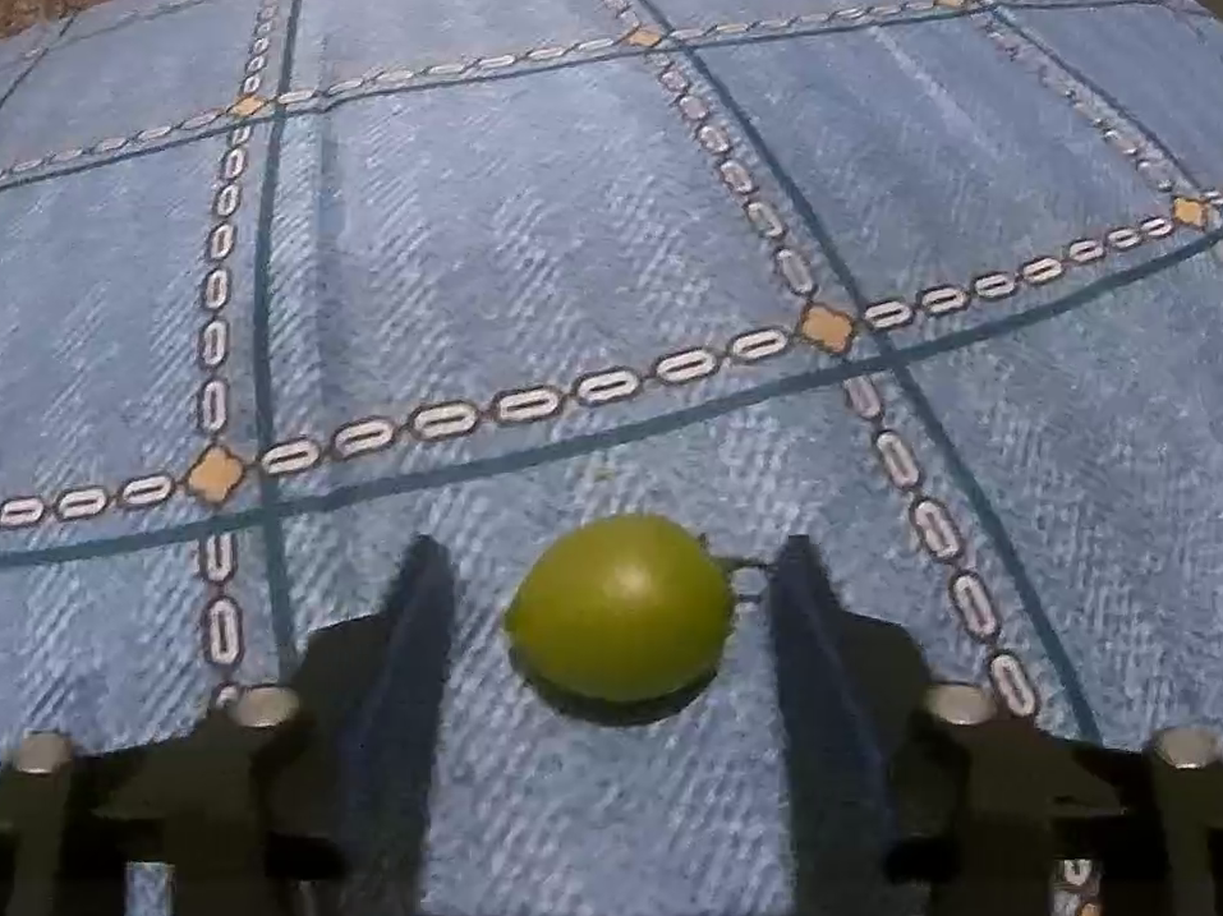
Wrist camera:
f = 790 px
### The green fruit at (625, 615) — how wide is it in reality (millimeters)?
30 millimeters.

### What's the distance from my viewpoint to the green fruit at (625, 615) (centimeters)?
10.2 centimeters.

